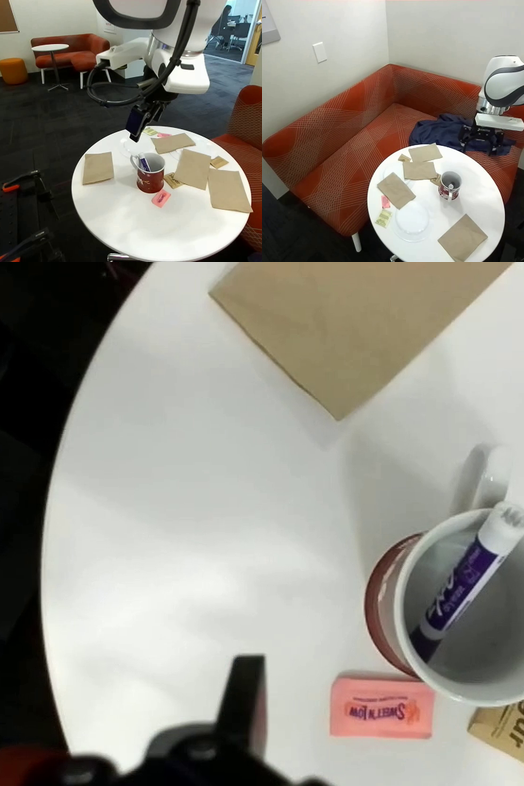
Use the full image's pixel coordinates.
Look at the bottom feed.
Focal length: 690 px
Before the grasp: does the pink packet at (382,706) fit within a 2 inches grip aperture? Yes
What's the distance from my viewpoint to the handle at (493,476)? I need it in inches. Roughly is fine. About 13 inches
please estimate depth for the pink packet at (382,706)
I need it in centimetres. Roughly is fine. About 42 centimetres
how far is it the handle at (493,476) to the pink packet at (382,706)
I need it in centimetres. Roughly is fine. About 15 centimetres
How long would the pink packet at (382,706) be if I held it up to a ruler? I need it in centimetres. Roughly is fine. About 6 centimetres
